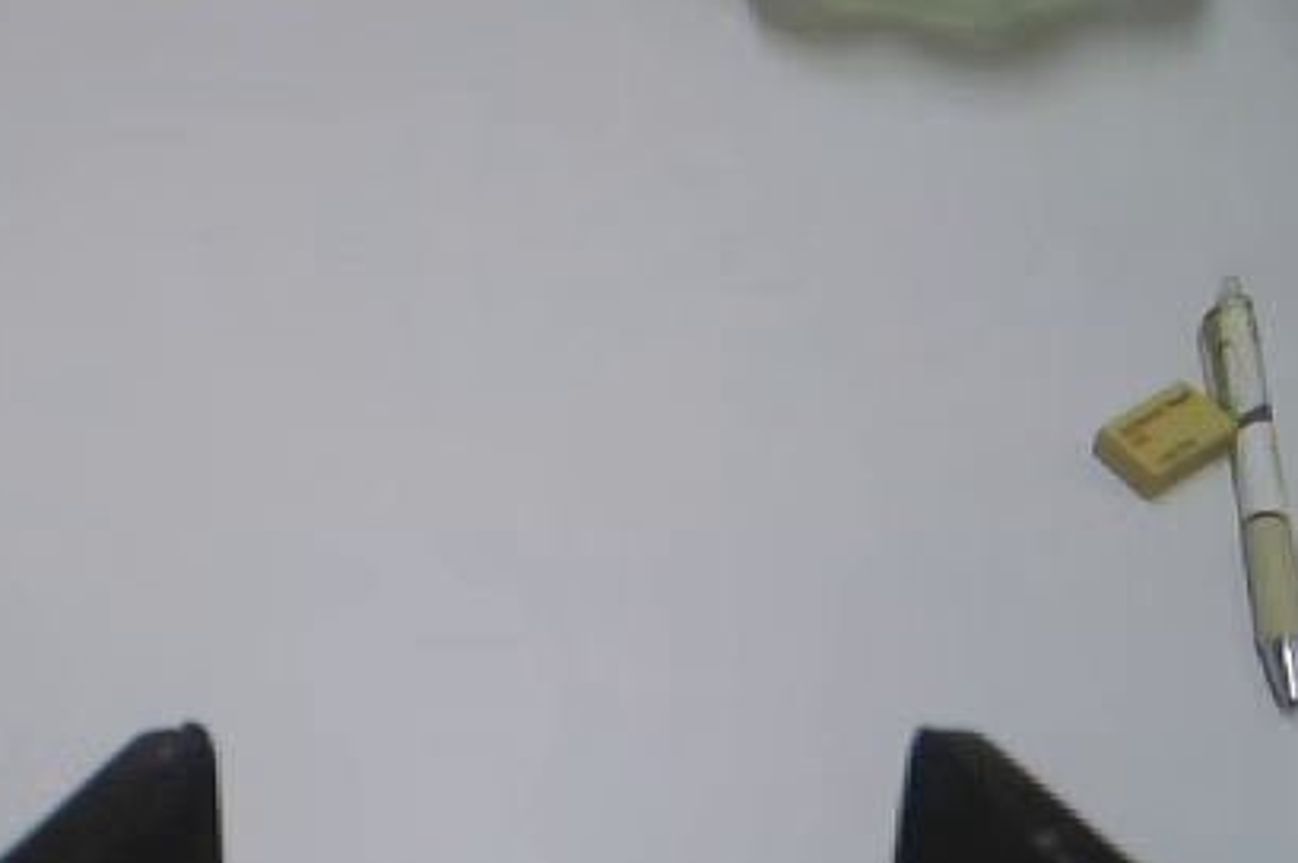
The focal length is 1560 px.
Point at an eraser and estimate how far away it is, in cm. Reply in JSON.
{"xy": [1175, 433], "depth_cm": 42.7}
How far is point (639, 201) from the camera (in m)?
0.512
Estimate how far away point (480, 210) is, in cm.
51.3
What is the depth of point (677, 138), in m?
0.533
